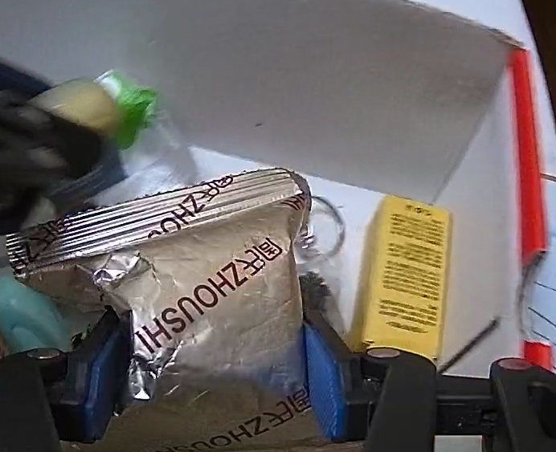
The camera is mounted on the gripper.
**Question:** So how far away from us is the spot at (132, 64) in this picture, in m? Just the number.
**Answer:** 0.256

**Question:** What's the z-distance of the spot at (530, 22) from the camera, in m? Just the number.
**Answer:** 1.685

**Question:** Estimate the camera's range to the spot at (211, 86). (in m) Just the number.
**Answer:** 0.259

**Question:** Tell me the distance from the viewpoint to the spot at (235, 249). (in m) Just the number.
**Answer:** 0.136

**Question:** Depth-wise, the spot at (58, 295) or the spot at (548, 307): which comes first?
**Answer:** spot at (58, 295)

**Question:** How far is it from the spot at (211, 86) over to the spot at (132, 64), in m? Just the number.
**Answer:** 0.037

